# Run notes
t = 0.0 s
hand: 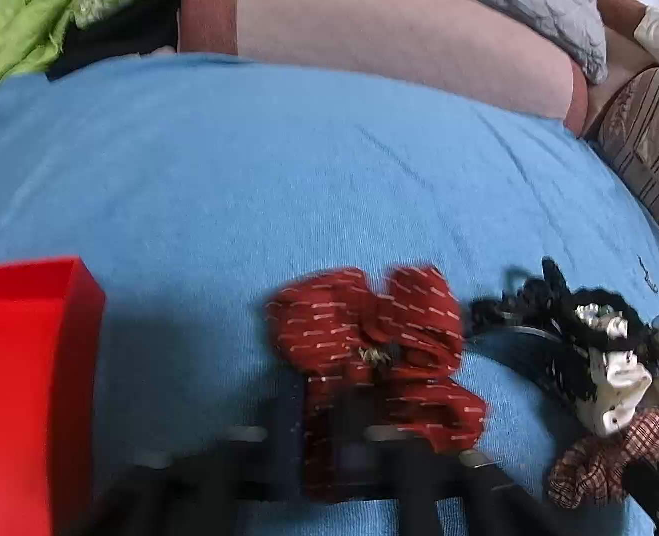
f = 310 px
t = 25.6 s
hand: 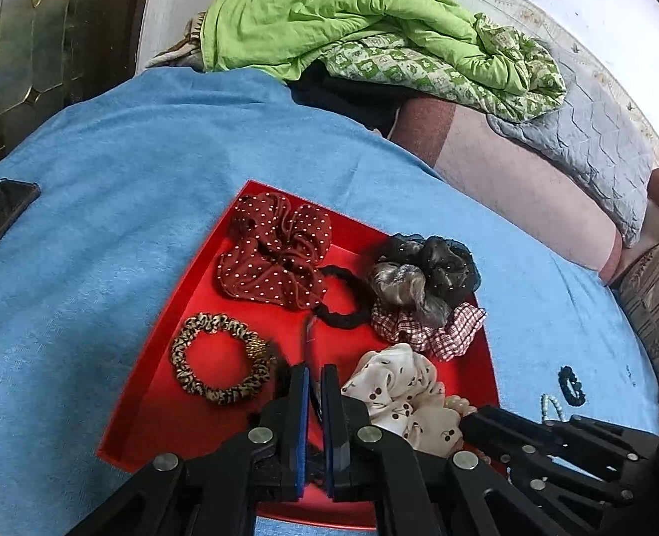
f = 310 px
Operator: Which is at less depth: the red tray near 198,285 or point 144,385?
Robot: point 144,385
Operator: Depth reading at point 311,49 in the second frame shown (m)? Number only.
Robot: 0.518
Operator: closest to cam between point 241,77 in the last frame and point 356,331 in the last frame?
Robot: point 356,331 in the last frame
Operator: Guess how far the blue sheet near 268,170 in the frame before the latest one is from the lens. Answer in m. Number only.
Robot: 0.203
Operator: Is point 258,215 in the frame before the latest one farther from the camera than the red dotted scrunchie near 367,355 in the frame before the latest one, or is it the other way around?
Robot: point 258,215 in the frame before the latest one
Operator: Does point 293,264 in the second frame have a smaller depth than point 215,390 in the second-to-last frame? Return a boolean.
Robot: False
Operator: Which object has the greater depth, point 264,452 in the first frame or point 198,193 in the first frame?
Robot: point 198,193 in the first frame
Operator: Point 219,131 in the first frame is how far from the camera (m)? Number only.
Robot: 0.225
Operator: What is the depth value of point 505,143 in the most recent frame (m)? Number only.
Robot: 0.566
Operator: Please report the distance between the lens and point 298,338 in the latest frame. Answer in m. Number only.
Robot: 0.202
